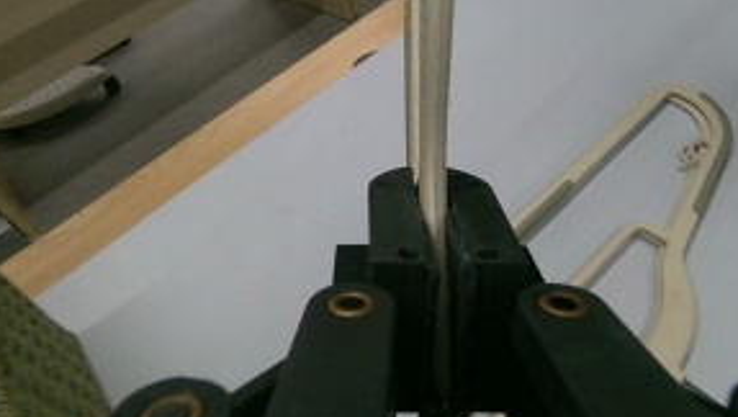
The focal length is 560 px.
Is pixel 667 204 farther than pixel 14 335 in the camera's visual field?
Yes

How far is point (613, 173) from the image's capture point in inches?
15.39

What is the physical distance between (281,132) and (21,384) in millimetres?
300

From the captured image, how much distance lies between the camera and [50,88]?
170.0 centimetres

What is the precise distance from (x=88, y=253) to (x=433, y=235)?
1.541ft

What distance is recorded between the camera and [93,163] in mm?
1610

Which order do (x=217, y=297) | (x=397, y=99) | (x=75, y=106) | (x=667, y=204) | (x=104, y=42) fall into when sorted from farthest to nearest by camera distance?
(x=75, y=106) → (x=104, y=42) → (x=397, y=99) → (x=217, y=297) → (x=667, y=204)

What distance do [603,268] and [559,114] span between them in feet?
0.494

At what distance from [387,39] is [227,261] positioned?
12.52 inches

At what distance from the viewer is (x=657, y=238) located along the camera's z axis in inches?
13.69

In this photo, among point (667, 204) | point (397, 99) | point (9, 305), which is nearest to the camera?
point (9, 305)

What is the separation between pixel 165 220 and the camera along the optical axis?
467mm

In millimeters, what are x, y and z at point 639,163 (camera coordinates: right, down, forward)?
(191, -32, 392)

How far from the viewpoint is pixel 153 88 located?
1.811 m

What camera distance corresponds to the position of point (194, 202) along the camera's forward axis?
473 millimetres

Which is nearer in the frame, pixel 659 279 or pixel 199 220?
pixel 659 279

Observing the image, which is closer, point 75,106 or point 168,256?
point 168,256

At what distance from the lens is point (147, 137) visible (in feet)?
5.356

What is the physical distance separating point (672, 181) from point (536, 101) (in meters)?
0.128

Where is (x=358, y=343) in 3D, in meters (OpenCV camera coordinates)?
(-0.001, 0.016, 0.066)

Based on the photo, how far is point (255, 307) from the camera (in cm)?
38.6

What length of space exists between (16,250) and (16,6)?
0.604 m

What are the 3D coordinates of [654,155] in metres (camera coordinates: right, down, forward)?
(0.202, -0.038, 0.392)
